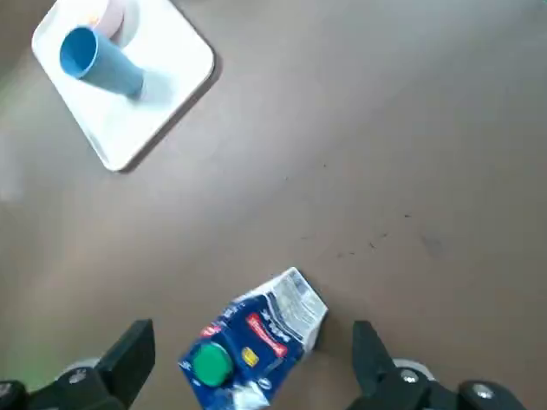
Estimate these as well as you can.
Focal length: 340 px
Which is closer to the camera if you compare the surface at (229, 209) and the surface at (413, 92)? Return JSON.

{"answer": "surface at (413, 92)"}

The milk carton at pixel (252, 348) and the surface at (465, 137): which one is nearer to the camera? Return JSON.

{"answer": "milk carton at pixel (252, 348)"}

Tell me how far it is between the surface at (508, 302) and the surface at (494, 42). (Unit: centimetres) Return JSON.

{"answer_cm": 30.0}

Checking: how far is the surface at (508, 302) from my camera right now in centimetres? Return JSON.

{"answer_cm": 36.7}

How far away does the surface at (202, 397) sit from the point where this was shot in centimetres? Return JSON.

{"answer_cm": 27.9}

In this picture, how far from the camera is the surface at (494, 42) in centimetres? Return JSON.

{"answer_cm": 39.1}

how far away is the surface at (121, 229) from the camera in this shot
(Unit: centimetres) Return JSON.

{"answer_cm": 56.3}

